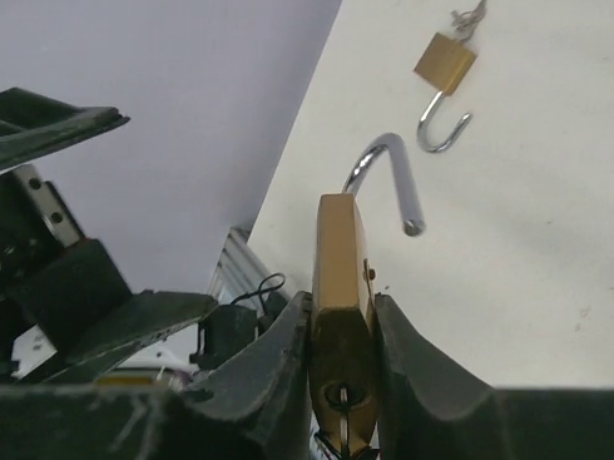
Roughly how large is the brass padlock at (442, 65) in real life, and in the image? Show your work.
Physical size ≈ 5.1 cm
Edges: (431, 84), (458, 42)
Size in the image = √((458 - 431)² + (84 - 42)²) = 50 px
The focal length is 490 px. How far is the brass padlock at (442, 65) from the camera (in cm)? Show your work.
Distance = focal length · physical size / size in the image = 490 · 5.1 / 50 = 50.0 cm
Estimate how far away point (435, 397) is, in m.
0.072
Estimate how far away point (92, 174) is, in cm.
74.0
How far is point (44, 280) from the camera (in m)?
0.244
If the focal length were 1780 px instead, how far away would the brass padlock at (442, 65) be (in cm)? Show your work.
Distance = focal length · physical size / size in the image = 1780 · 5.1 / 50 = 181.6 cm
